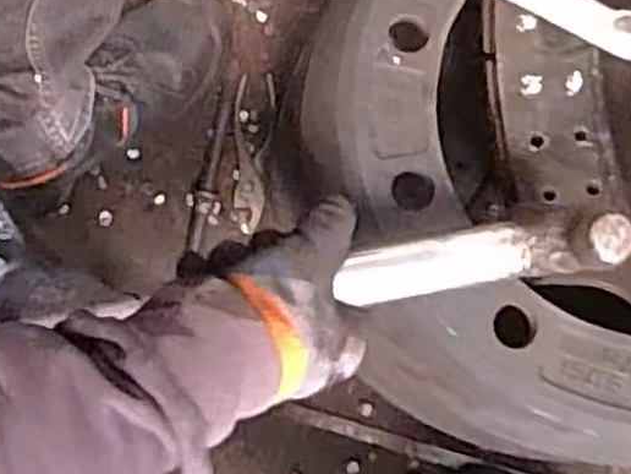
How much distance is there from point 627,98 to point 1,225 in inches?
16.30

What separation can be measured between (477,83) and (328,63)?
0.296m

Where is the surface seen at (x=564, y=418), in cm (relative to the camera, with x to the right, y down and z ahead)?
(15.0, 10.8, 56.7)

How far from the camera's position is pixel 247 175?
31.63 inches

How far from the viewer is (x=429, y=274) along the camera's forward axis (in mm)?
490

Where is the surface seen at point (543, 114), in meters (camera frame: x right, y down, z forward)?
(0.153, -0.084, 0.609)

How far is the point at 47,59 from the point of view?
0.619 meters

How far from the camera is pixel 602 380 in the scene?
0.566 meters

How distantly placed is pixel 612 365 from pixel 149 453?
0.311 meters

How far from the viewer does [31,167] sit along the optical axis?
0.666m

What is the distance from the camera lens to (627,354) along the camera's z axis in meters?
0.569

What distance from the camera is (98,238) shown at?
2.594 ft

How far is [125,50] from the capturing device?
748 millimetres

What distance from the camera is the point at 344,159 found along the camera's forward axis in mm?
575

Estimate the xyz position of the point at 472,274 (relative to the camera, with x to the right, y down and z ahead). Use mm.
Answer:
(84, 19, 493)
